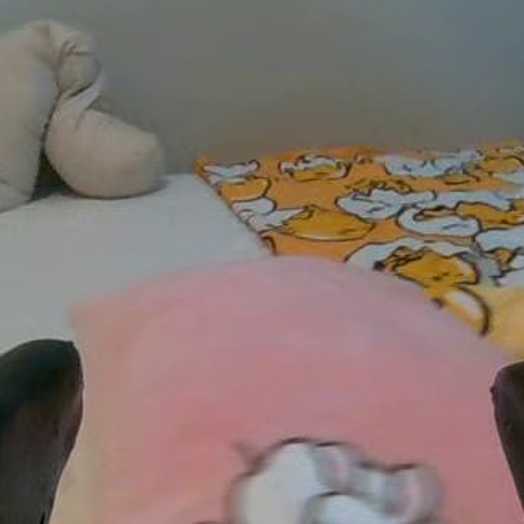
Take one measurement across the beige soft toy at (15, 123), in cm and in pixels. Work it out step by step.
Real size ≈ 27.0 cm
Edge pixels: (3, 36), (26, 200)
Size in the image = sqrt((26 - 3)^2 + (200 - 36)^2) = 166 px
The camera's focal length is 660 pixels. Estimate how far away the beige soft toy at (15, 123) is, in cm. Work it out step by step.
Depth = focal length * real size / size in the image = 660 * 27.0 / 166 = 107.3 cm
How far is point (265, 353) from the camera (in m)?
0.30
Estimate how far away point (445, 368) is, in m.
0.29
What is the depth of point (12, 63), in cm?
107.1
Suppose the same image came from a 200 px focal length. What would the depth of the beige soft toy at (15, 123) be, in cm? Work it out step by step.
Depth = focal length * real size / size in the image = 200 * 27.0 / 166 = 32.5 cm
